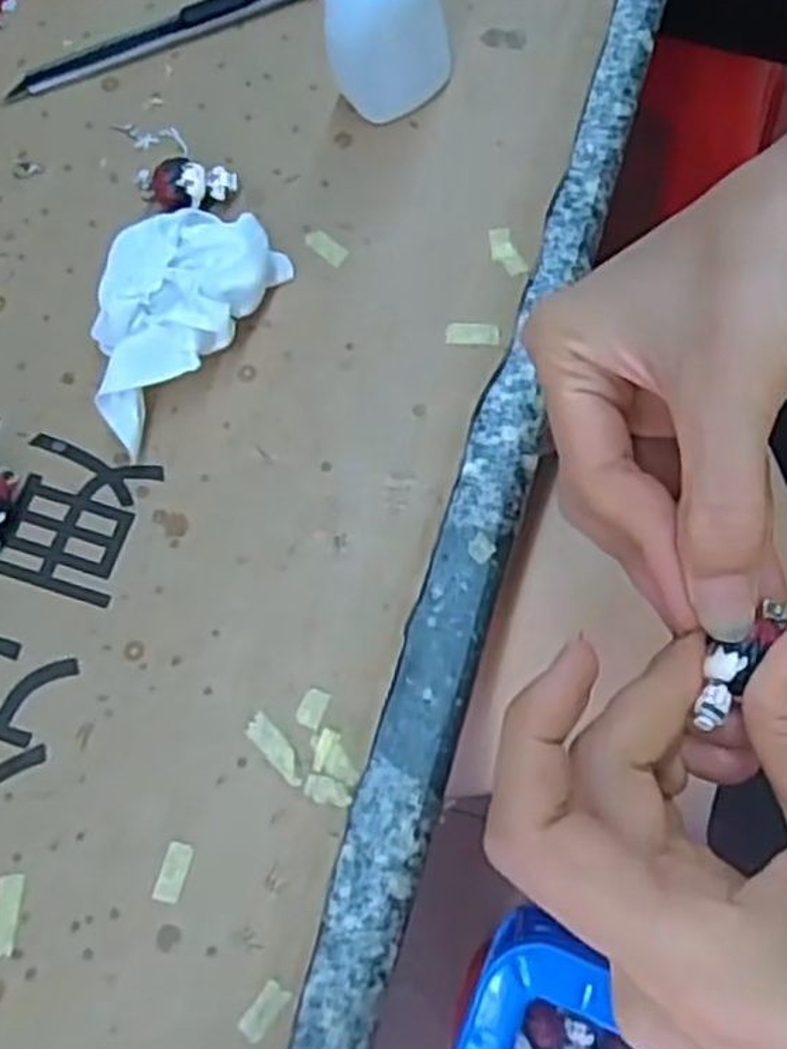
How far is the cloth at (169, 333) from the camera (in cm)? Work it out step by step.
Opposite edges: (257, 219), (95, 408)
Actual size ≈ 8.6 cm
Size in the image = √((257 - 95)² + (408 - 219)²) = 249 px
Focal length ≈ 940 px
Depth = focal length × actual size / size in the image = 940 × 8.6 / 249 = 32.5 cm
